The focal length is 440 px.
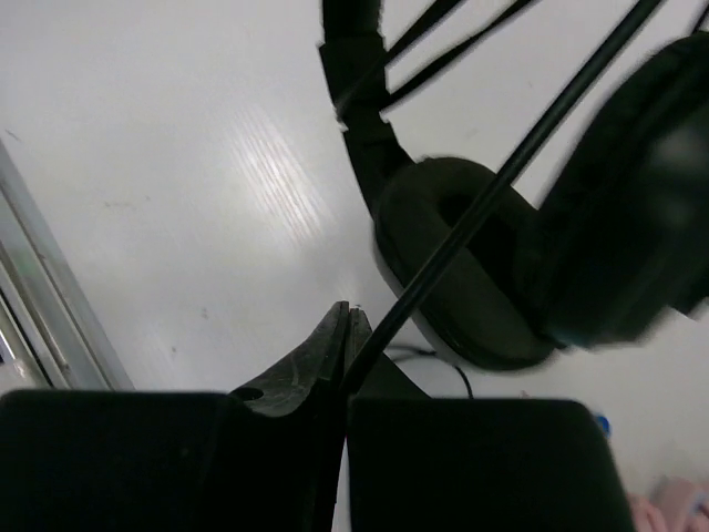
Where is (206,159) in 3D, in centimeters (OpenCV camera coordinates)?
(-14.6, -9.6, 39.9)

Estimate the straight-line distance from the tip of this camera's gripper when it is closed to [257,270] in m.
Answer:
0.26

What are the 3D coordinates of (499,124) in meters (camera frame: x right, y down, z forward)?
(0.129, -0.132, 0.415)

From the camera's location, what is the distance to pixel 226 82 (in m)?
0.41

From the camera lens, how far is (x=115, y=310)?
380 mm

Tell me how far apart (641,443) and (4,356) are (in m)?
0.56

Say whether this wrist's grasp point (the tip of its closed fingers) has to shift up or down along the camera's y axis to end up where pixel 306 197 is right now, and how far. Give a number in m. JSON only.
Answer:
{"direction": "up", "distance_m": 0.079}

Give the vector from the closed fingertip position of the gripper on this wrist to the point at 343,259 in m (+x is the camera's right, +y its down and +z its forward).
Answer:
(-0.013, -0.022, 0.244)

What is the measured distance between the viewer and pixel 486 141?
41.3cm

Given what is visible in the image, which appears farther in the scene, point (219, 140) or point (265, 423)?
point (219, 140)

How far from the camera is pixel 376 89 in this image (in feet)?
0.56

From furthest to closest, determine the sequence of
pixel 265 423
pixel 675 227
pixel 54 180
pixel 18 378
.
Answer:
pixel 54 180 > pixel 18 378 > pixel 675 227 > pixel 265 423

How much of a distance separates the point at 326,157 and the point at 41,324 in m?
0.29

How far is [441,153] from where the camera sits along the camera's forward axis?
409 mm

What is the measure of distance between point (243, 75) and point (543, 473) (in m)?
0.45

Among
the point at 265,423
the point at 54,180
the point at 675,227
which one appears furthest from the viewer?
the point at 54,180

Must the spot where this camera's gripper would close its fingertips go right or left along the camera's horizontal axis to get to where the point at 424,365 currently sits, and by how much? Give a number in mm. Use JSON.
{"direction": "right", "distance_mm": 59}

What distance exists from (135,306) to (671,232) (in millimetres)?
392

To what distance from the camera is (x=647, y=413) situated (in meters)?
0.39

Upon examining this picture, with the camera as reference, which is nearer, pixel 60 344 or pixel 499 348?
pixel 499 348

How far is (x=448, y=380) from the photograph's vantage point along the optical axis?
38.4cm

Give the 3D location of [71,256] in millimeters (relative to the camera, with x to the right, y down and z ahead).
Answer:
(-261, -6, 384)

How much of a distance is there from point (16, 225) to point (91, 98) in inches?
5.32

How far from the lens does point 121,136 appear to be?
1.307ft

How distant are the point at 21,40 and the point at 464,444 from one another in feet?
1.79

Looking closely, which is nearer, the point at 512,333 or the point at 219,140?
the point at 512,333

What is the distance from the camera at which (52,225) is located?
386 mm
